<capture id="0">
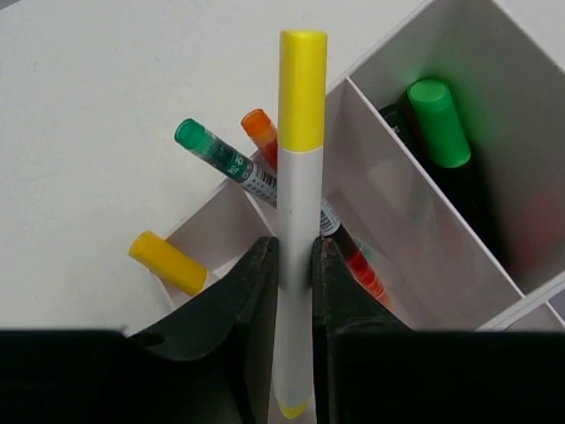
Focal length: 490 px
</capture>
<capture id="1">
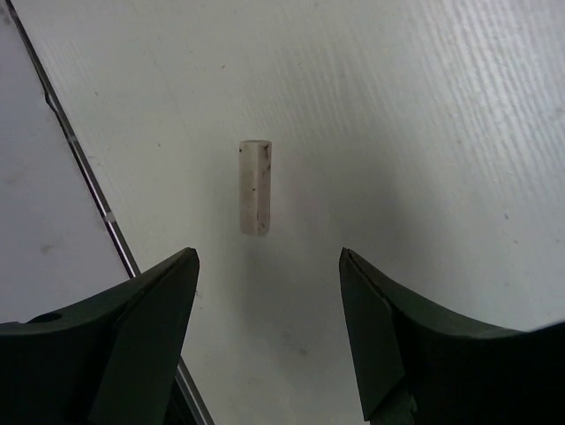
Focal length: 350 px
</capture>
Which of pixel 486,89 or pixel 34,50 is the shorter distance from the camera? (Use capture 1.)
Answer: Pixel 486,89 is nearer the lens.
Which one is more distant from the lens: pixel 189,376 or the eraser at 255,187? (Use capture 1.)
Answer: Pixel 189,376, it's more distant.
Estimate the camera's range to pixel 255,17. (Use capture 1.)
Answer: Approximately 19.0cm.
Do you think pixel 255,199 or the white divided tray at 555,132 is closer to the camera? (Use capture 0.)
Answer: The white divided tray at 555,132.
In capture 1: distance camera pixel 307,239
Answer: I'd say 21.4cm.
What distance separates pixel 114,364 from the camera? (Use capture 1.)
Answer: It's 7.7cm away.
